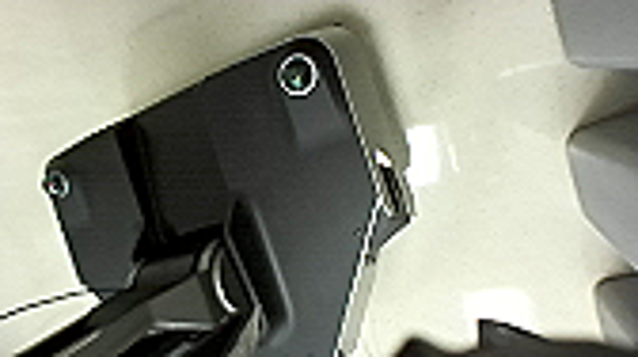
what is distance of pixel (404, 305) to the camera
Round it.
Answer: 0.82 meters from the camera.
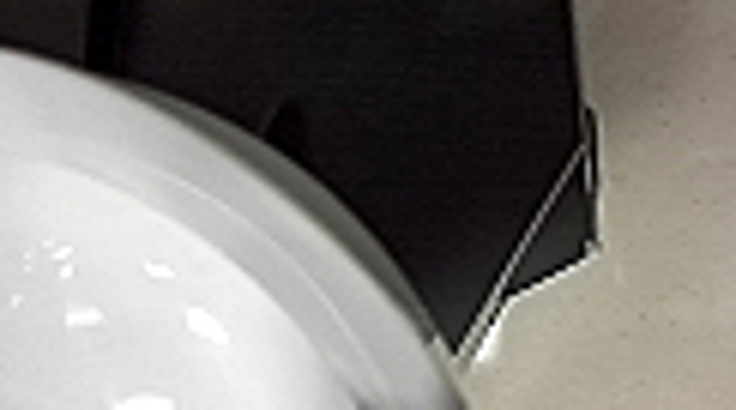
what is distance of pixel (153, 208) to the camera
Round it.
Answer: 0.13 meters from the camera.
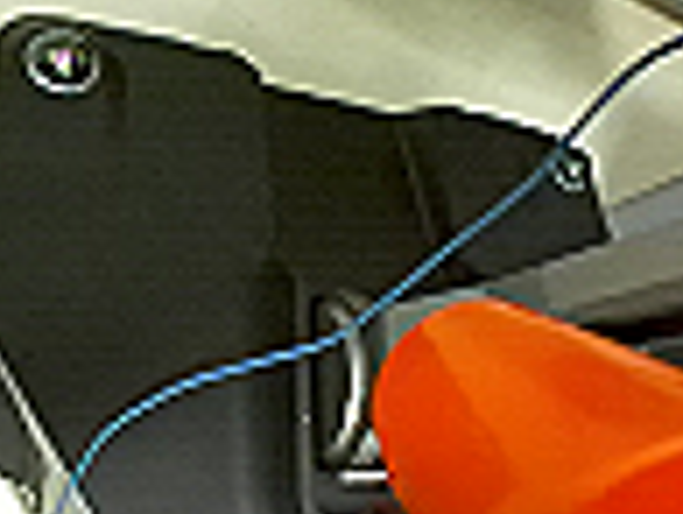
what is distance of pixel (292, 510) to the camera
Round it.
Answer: 0.40 meters from the camera.
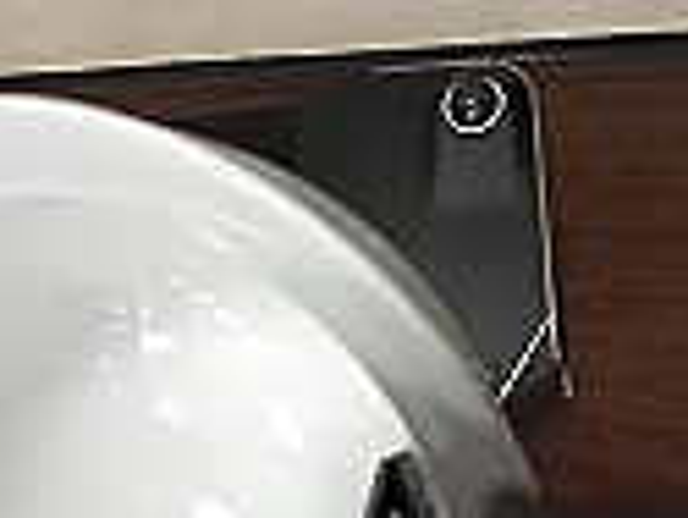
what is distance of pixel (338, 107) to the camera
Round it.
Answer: 0.49 meters from the camera.
